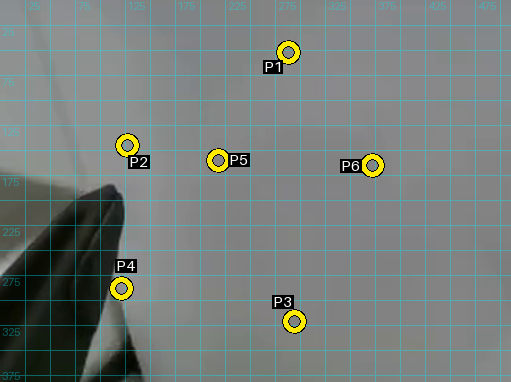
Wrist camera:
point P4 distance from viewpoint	0.526 meters.
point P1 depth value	0.319 meters.
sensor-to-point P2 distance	0.424 meters.
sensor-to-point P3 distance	0.432 meters.
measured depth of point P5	0.385 meters.
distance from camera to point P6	0.329 meters.
